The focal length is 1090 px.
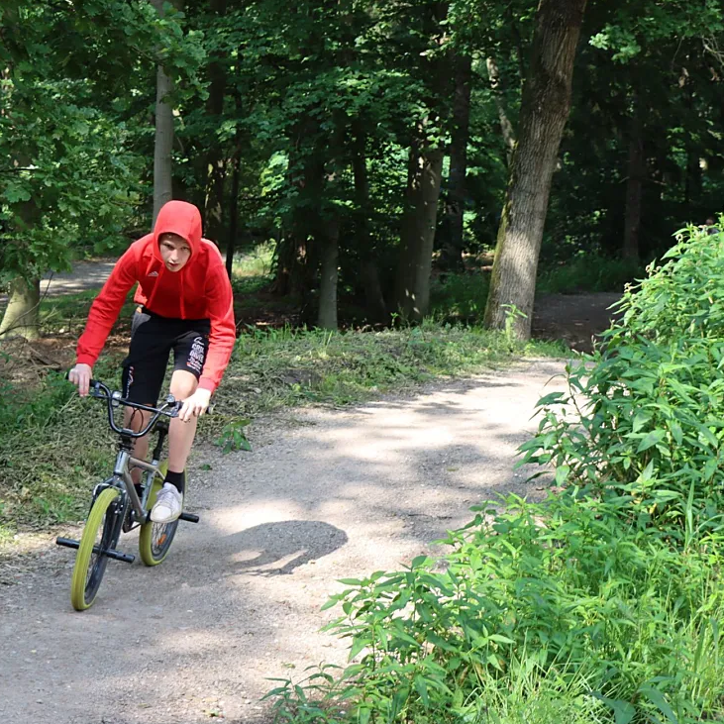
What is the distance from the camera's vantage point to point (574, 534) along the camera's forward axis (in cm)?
490

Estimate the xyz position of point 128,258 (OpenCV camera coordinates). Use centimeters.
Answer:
(-120, -53, 567)

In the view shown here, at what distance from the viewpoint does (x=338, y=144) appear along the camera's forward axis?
1793 cm

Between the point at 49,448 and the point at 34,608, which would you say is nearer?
the point at 34,608

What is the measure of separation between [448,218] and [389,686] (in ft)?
77.8

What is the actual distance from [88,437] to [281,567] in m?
2.48

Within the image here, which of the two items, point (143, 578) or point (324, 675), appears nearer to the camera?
point (324, 675)

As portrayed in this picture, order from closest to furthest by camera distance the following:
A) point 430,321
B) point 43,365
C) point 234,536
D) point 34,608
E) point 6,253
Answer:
point 34,608 → point 234,536 → point 6,253 → point 43,365 → point 430,321

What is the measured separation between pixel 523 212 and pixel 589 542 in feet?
35.0

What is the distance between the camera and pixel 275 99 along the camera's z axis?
59.5ft

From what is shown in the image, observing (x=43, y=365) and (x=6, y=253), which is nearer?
(x=6, y=253)

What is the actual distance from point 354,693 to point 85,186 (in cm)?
648

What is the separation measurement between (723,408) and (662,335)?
887mm

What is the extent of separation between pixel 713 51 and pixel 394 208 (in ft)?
22.7

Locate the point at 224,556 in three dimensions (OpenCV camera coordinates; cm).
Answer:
(-81, 114, 644)

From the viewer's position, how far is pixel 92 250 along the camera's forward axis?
38.6 feet

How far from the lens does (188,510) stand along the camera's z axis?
731 cm

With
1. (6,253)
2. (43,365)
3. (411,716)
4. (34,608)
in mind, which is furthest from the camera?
(43,365)

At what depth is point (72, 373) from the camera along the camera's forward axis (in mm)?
5238

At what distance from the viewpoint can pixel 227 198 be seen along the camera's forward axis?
26.5 metres

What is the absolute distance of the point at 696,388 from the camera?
5.38m

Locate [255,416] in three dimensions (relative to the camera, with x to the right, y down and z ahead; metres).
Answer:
(-0.94, 0.48, 9.60)

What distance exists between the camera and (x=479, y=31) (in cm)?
1556
